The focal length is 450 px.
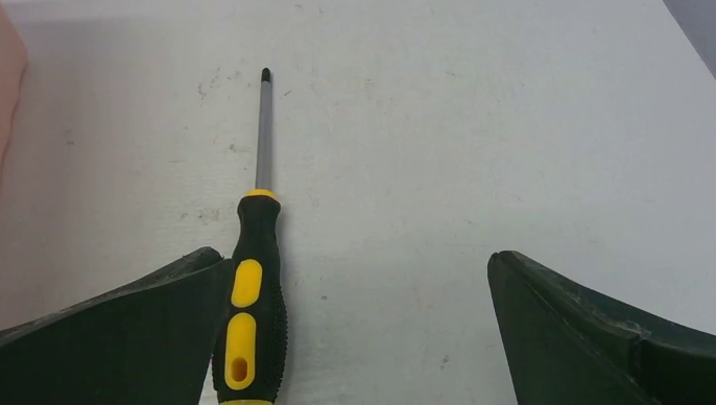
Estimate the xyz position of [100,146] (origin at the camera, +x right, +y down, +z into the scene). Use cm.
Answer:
(-14.6, -3.2, 25.9)

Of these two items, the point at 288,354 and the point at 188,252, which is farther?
the point at 188,252

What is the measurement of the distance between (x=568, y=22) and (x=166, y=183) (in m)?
0.292

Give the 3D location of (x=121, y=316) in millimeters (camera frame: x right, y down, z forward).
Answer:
(-46, 23, 89)

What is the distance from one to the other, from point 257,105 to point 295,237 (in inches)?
3.63

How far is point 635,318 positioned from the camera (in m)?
0.087

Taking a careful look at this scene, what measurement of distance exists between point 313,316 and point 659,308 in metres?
0.169

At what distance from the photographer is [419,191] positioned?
248 millimetres

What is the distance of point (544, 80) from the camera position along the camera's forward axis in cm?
29.2

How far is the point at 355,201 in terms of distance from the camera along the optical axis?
244 millimetres

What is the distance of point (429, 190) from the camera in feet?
0.816

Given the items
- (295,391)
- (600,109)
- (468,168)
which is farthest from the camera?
(600,109)

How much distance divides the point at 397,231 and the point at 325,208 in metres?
0.040

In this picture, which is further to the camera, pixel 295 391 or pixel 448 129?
pixel 448 129

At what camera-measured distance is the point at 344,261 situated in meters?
0.227

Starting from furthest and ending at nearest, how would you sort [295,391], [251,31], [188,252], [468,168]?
1. [251,31]
2. [468,168]
3. [188,252]
4. [295,391]

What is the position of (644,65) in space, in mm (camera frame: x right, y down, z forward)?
(196, -94, 303)

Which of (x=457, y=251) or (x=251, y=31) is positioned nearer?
(x=457, y=251)

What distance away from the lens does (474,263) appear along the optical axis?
228mm

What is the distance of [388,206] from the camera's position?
0.797 feet

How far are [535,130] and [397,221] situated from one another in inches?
4.23

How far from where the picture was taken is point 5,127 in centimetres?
25.2

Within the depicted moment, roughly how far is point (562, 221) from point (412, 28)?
0.546 ft
